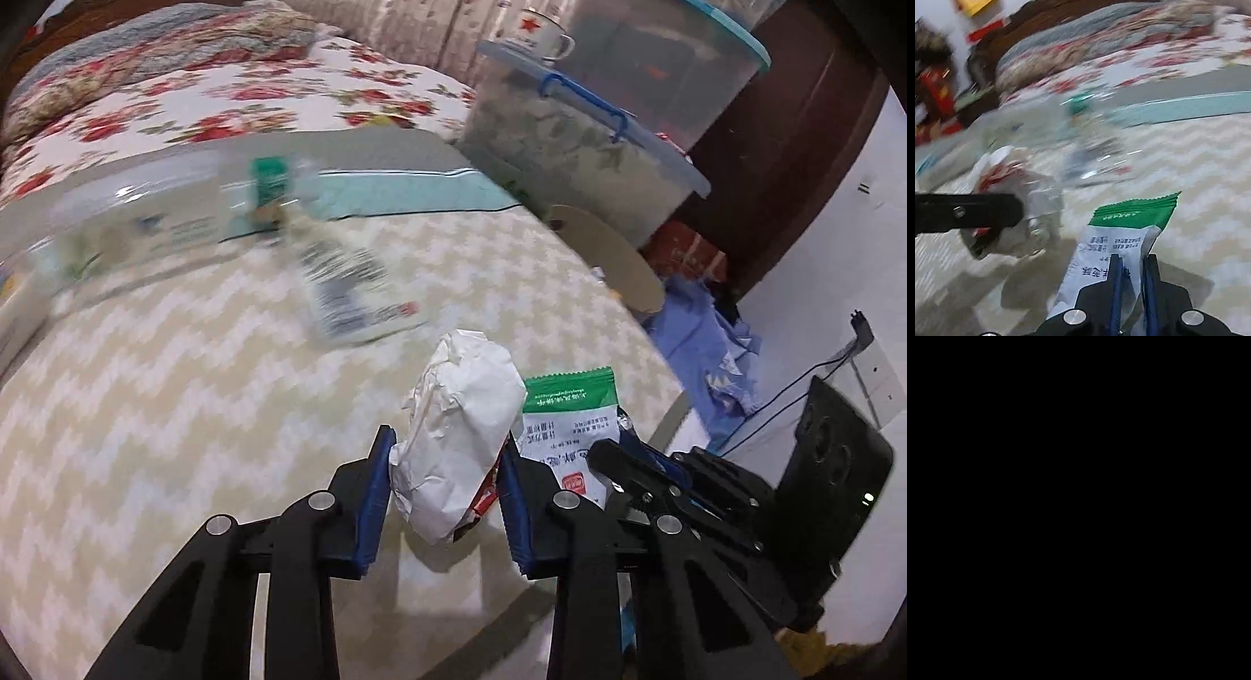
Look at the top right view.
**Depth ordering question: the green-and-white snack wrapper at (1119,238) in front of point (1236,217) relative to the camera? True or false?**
true

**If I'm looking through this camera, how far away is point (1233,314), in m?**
approx. 0.110 m

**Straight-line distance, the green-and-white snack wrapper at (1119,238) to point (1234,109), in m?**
approx. 0.268 m

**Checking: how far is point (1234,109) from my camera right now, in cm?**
approx. 30.5 cm

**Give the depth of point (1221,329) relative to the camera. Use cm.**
approx. 6.2 cm

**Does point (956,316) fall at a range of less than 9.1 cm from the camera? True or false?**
false

